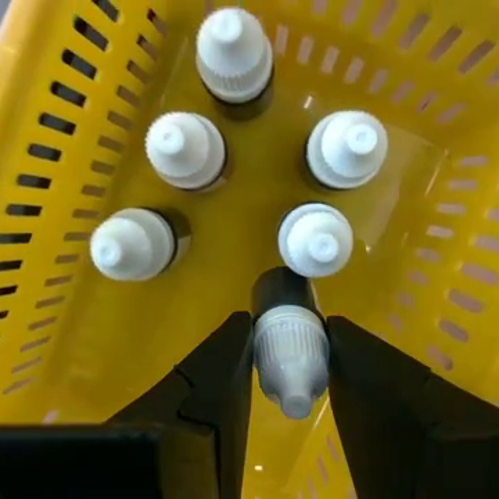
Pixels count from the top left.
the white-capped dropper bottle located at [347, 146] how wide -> The breadth of the white-capped dropper bottle located at [347, 146] is about 1.8 centimeters.
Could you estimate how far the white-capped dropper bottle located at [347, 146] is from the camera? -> Relative to the camera, the white-capped dropper bottle located at [347, 146] sits at a depth of 9.6 centimeters.
